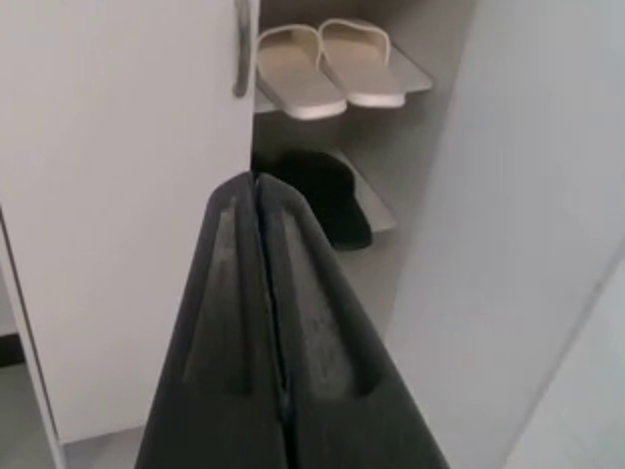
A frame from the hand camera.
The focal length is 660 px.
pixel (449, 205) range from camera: 72.5 cm
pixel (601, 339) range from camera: 116.0 cm
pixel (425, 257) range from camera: 78.9 cm
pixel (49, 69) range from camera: 46.2 cm
